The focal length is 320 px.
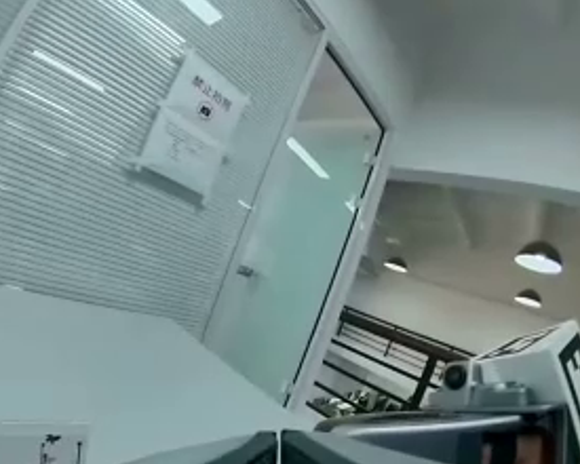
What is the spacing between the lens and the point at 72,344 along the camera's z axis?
597mm

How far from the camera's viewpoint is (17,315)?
0.61 meters

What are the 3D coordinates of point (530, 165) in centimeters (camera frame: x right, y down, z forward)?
(155.1, -47.3, 180.3)

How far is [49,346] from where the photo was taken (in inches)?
21.34

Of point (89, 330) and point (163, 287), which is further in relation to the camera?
point (163, 287)

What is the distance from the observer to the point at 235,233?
1422 mm

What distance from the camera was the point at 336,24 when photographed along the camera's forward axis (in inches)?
67.67

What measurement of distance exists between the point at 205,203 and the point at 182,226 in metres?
0.14

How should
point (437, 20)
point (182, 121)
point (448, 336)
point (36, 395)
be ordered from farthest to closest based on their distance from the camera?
point (448, 336) → point (437, 20) → point (182, 121) → point (36, 395)

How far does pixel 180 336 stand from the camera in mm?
991

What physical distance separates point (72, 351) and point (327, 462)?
0.71 m

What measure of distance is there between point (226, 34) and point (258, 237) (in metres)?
0.92

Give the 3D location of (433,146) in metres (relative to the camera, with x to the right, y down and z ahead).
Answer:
(1.055, -0.651, 2.255)

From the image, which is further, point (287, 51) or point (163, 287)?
point (287, 51)

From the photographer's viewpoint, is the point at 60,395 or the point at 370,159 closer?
the point at 60,395

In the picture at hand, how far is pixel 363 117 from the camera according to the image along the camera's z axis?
2.17 m

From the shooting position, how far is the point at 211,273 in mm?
1355

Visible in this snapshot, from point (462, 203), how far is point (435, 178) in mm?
2747

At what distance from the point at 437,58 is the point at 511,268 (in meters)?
3.89

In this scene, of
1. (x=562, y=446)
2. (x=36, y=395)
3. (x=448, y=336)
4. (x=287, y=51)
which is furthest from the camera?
(x=448, y=336)

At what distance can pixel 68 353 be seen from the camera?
0.56 meters

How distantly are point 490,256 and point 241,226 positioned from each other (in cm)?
514.8

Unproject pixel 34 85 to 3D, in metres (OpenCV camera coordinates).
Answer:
(-0.746, -0.459, 0.771)
